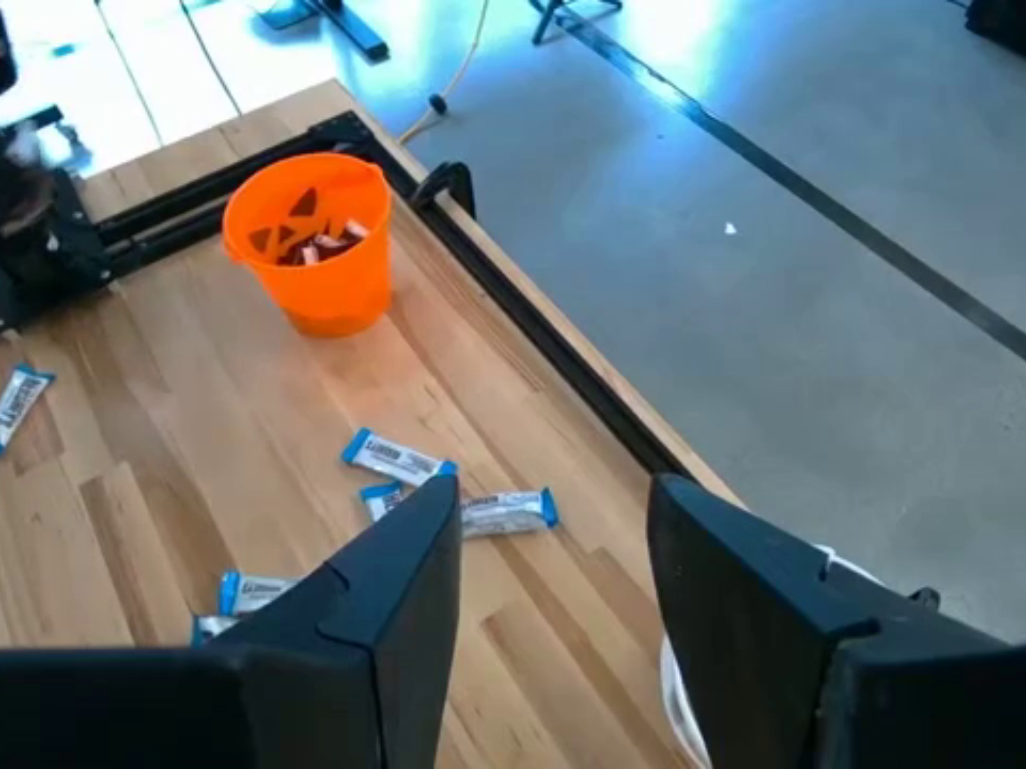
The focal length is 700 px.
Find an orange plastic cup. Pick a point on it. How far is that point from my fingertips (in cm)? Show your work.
Where the fingertips would meet: at (566, 502), depth ≈ 10.9 cm
Orange plastic cup: at (317, 191), depth ≈ 67.4 cm
Forward = object depth - fingertip depth = 67.4 - 10.9 = 56.5 cm
Right of the fingertips ≈ -18.8 cm
Down from the fingertips ≈ -20.7 cm
Distance = sqrt(forward^2 + right^2 + down^2) = sqrt(56.5^2 + (-18.8)^2 + (-20.7)^2) = 63.0 cm
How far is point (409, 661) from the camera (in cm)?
7.0
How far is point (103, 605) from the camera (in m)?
0.536
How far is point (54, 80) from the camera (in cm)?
239.1
